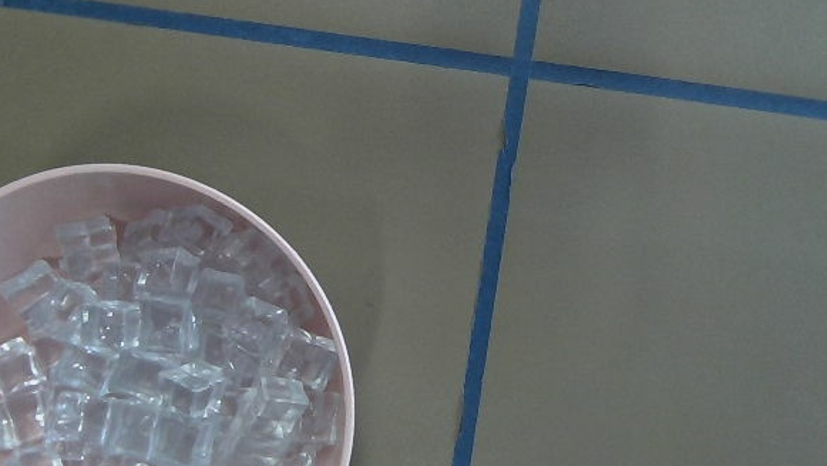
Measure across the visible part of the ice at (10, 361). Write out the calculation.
Real span: about 2.4 cm
Endpoints: (3, 342), (20, 388)
Span in pixels = sqrt((20 - 3)^2 + (388 - 342)^2) = 49 px
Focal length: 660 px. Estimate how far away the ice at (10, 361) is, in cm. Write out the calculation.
Distance from the camera = focal length * real span / span in pixels = 660 * 2.4 / 49 = 32.3 cm
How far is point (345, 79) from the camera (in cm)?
36.0
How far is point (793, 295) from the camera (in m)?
0.356
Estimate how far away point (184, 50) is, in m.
0.362
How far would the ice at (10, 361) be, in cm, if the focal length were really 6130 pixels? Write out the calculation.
Distance from the camera = focal length * real span / span in pixels = 6130 * 2.4 / 49 = 300.2 cm
